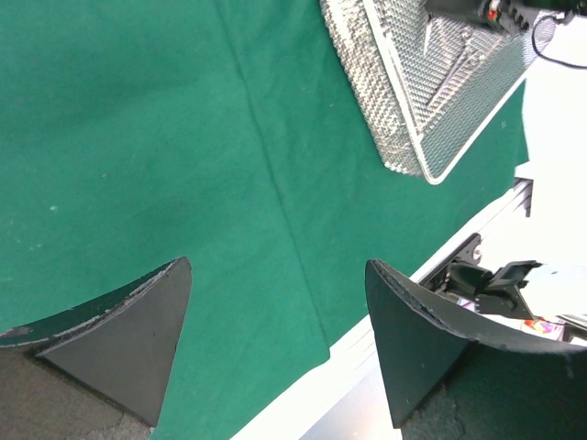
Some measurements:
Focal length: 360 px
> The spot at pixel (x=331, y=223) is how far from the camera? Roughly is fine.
The depth is 428mm.
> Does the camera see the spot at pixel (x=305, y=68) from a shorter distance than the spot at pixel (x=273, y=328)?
Yes
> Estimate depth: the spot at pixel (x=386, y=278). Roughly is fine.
Roughly 120mm.
